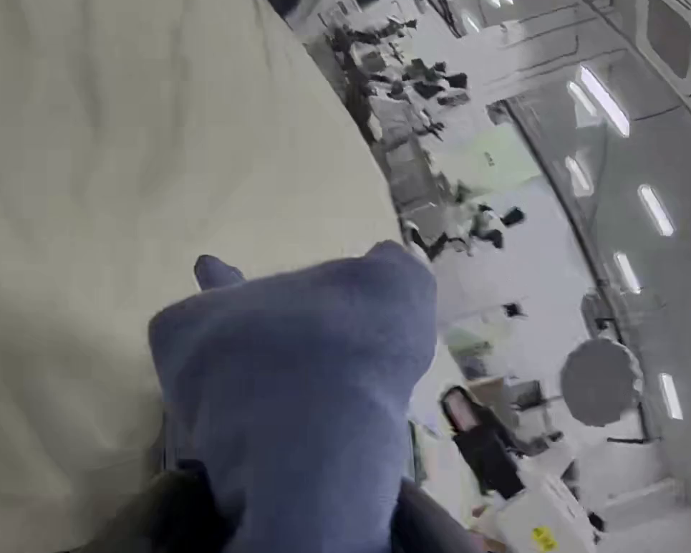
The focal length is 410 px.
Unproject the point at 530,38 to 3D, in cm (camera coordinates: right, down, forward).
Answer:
(335.5, -399.7, 587.7)

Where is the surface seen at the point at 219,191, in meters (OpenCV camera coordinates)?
(-0.118, -0.081, 0.366)

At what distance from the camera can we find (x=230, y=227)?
0.367 meters

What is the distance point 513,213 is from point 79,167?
463.3cm

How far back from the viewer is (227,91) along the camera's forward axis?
0.438 meters

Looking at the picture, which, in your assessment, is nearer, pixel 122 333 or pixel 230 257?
pixel 122 333

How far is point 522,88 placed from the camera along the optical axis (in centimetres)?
665.0

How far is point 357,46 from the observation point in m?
6.347

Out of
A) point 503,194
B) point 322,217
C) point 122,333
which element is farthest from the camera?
point 503,194

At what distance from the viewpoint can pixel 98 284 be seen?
0.682 feet

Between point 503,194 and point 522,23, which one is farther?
point 522,23

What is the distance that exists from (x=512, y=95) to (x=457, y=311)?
4.404m

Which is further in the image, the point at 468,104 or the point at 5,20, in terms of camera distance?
the point at 468,104

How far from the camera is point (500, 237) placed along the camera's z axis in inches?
168.80

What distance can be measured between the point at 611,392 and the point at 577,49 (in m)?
6.041

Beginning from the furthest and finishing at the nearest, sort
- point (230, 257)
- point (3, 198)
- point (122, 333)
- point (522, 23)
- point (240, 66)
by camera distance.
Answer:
1. point (522, 23)
2. point (240, 66)
3. point (230, 257)
4. point (122, 333)
5. point (3, 198)

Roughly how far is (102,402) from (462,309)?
206.47 inches

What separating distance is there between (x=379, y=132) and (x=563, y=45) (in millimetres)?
4437

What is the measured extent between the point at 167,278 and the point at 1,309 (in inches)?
5.14

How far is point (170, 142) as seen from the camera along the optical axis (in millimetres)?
309

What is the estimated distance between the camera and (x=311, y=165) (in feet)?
2.155

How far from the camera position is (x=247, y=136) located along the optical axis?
0.457 m

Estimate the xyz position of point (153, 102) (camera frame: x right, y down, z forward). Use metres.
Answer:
(-0.158, -0.149, 0.297)
